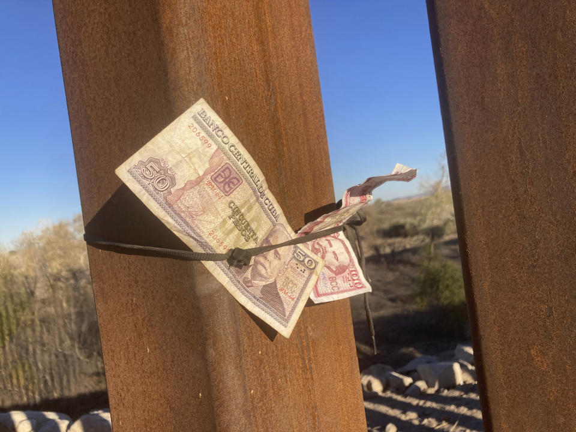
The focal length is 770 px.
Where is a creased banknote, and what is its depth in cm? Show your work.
Position in the image: (224, 212)
Edges: (161, 133), (299, 315)
Apparent size = sqrt((299 - 161)^2 + (315 - 133)^2) = 228 px
Physical size ≈ 14.4 cm
Depth = focal length * physical size / apparent size = 770 * 14.4 / 228 = 48.6 cm
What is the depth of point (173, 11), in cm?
48.5
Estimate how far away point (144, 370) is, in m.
0.498
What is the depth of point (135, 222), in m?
0.495
